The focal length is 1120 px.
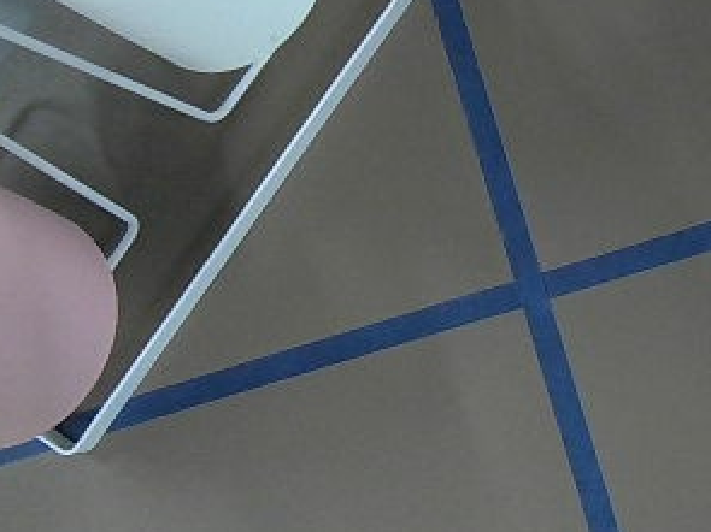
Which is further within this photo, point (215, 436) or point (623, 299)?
point (215, 436)

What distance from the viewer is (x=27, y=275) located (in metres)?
0.322

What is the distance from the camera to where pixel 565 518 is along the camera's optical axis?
38.3cm

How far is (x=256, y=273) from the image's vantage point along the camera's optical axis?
0.414 m

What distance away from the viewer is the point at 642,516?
0.378 metres

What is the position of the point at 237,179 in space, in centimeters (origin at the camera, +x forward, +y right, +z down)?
(41.8, -4.2, -3.1)

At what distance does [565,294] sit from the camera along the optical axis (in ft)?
1.280

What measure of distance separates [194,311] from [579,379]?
0.141 meters

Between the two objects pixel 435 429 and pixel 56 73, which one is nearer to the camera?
pixel 435 429

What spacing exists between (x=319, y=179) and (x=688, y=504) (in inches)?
6.88

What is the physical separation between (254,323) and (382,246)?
0.054 m

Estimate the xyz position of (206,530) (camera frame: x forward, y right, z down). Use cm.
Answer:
(41.0, -5.3, 9.5)

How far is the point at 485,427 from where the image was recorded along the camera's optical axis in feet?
1.286

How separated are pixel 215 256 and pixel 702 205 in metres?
0.175

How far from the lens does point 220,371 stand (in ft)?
1.358

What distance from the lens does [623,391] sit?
0.383 m

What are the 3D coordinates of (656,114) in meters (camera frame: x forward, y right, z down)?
(0.389, 0.106, -0.054)

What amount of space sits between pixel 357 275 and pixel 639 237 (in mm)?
102

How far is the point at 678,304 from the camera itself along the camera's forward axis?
1.251ft

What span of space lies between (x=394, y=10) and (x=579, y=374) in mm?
147

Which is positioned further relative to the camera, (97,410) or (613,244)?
(97,410)
